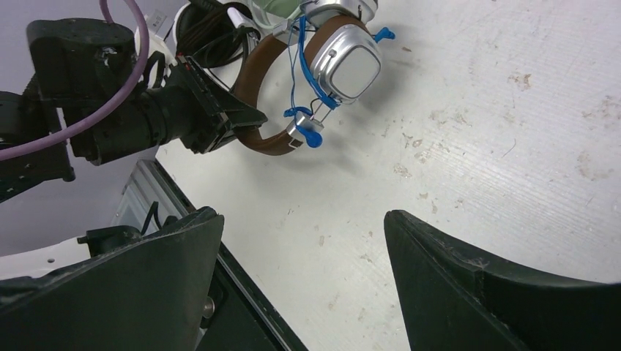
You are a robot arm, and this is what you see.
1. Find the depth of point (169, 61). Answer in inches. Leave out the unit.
13.6
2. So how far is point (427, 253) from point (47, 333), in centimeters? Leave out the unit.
9.4
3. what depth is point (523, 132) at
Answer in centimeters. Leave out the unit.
27.6
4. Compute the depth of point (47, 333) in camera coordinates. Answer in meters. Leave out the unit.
0.055
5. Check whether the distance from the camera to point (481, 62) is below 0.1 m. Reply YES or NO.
NO
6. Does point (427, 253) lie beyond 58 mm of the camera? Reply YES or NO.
YES
